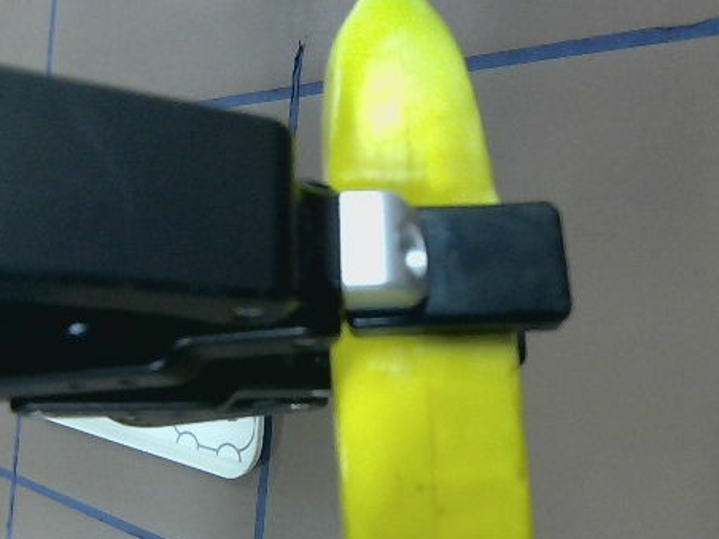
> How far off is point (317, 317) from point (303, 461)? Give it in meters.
0.459 m.
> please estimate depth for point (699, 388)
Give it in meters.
0.385 m.
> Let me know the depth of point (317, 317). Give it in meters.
0.125 m.
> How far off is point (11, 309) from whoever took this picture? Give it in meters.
0.127 m.
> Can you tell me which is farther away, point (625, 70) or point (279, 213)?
Point (625, 70).
